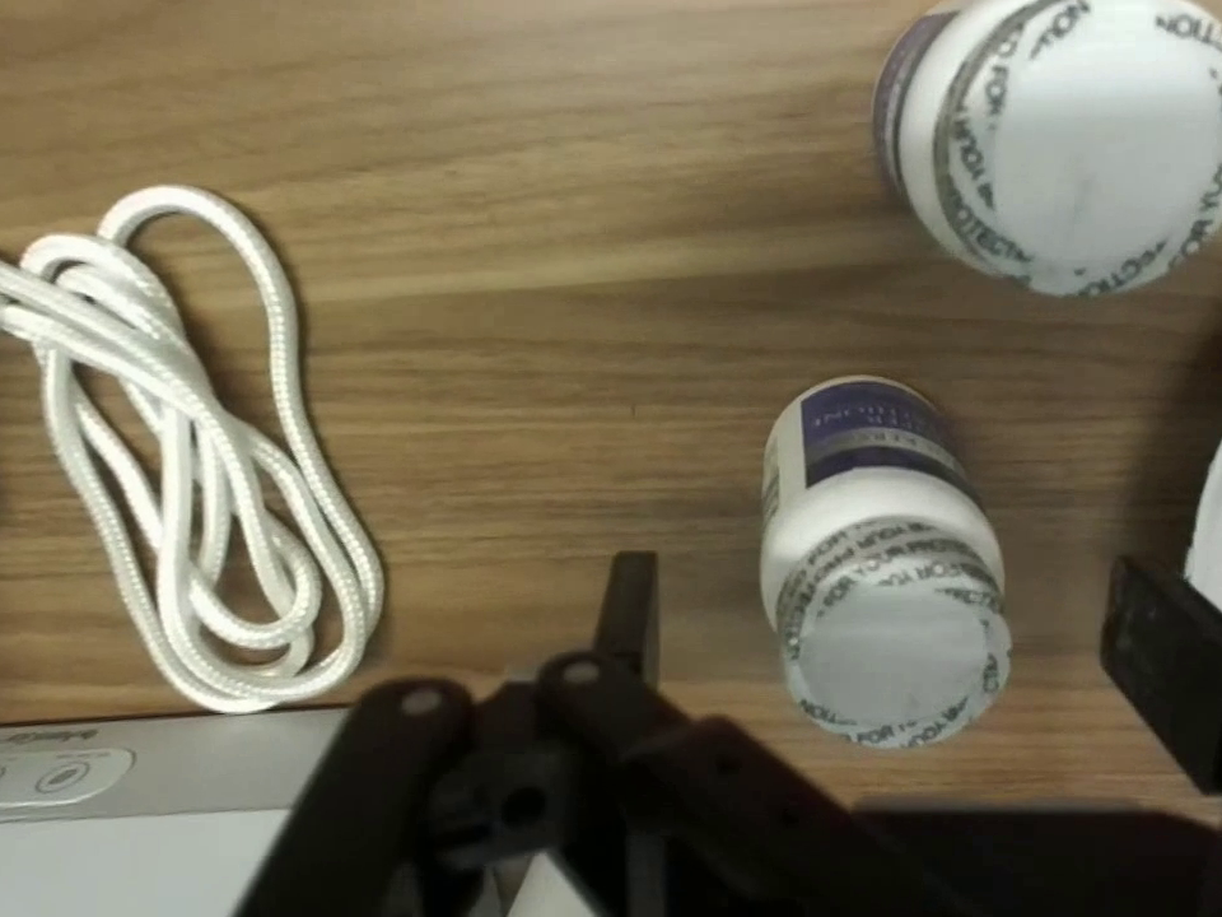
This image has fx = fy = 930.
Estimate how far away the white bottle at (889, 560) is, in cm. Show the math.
Actual span: about 4.3 cm
Edge pixels: (761, 572), (1000, 550)
Span in the image = sqrt((1000 - 761)^2 + (572 - 550)^2) = 240 px
Distance from the camera = focal length * actual span / span in the image = 930 * 4.3 / 240 = 16.7 cm
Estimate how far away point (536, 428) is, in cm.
23.7
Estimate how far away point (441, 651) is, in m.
0.268
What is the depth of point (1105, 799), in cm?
28.0
